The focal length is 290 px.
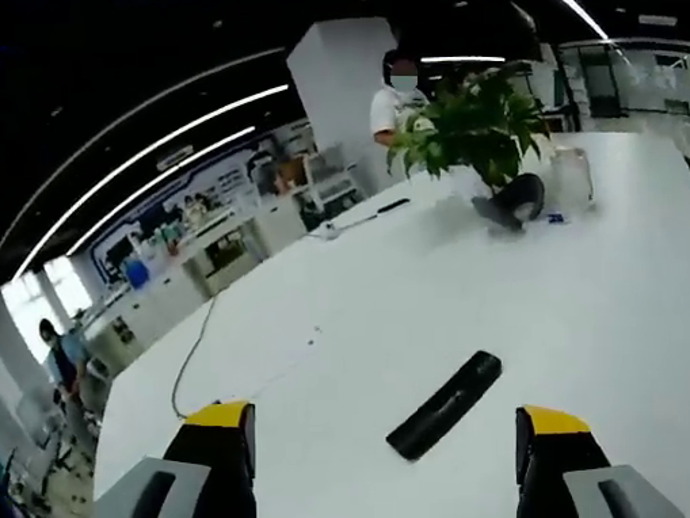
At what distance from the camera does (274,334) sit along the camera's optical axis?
0.549 m

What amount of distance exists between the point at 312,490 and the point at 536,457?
0.275 metres

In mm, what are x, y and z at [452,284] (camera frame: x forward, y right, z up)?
(446, 175, -41)

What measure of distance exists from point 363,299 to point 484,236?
10.73 inches

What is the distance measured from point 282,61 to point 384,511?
14.906ft

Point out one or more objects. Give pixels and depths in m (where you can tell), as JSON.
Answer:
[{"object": "plant", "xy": [475, 132], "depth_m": 0.492}, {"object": "slim black remote control", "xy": [445, 404], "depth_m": 0.253}, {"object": "thin cable", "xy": [193, 355]}, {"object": "white table", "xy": [591, 309], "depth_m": 0.258}]

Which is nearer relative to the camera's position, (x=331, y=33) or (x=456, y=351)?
(x=456, y=351)

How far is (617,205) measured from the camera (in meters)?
0.391

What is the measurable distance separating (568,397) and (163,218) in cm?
517.7

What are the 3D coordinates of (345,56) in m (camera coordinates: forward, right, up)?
(2.461, -0.085, 2.110)

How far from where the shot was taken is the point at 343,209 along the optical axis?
2.755m

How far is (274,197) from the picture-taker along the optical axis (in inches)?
107.35

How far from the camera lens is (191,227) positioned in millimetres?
3674

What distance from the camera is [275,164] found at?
9.748 feet

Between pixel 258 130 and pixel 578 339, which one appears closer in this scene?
pixel 578 339

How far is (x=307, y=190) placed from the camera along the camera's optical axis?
103.72 inches

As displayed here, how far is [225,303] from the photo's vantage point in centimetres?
82.5

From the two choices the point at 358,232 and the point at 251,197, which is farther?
the point at 251,197
